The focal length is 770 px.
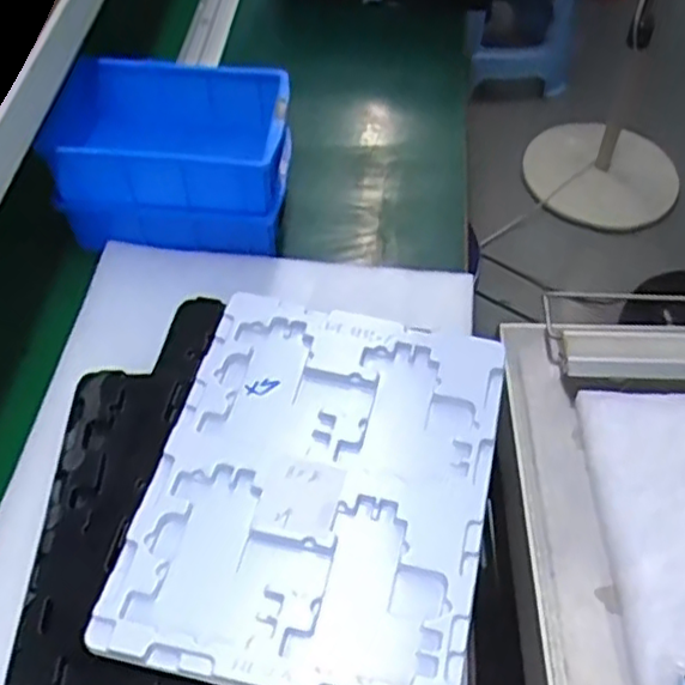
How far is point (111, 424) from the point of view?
56.7cm

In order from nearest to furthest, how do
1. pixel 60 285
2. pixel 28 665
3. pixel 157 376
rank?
pixel 28 665
pixel 157 376
pixel 60 285

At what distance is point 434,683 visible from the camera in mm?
437

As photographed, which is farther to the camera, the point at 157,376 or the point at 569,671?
the point at 157,376

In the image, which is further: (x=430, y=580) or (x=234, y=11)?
(x=234, y=11)

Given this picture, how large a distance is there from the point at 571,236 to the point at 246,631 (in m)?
1.540

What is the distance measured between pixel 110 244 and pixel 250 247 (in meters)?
0.124

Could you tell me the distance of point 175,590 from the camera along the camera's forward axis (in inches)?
18.52

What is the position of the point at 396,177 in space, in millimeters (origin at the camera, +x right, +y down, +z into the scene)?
(56, -167, 780)

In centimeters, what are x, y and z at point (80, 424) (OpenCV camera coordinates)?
(-18.8, 5.9, 56.5)

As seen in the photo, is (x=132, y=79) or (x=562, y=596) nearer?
(x=562, y=596)

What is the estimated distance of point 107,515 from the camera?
1.712 ft

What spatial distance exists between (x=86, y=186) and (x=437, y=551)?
0.418m

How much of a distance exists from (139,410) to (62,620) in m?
0.153

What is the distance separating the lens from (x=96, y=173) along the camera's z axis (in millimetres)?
645

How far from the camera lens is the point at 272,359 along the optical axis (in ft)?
1.889

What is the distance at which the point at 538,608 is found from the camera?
0.560 metres

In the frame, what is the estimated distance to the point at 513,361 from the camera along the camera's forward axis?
69.1 cm

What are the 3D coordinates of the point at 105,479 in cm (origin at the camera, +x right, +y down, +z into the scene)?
(-16.3, 9.5, 54.0)

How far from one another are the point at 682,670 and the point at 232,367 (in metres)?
0.380

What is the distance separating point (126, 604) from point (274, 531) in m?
0.097

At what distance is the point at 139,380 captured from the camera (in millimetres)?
588

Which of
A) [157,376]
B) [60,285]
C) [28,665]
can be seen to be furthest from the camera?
[60,285]
